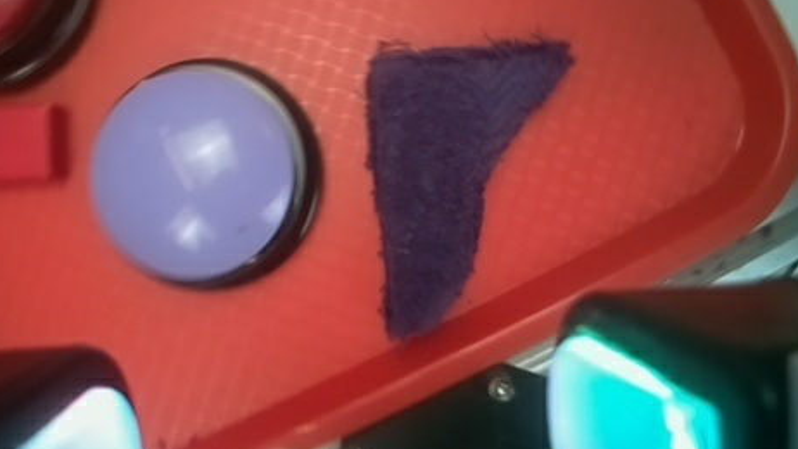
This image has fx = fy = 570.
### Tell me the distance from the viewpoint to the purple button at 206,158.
0.192 metres.

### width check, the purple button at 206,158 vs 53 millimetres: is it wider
Yes.

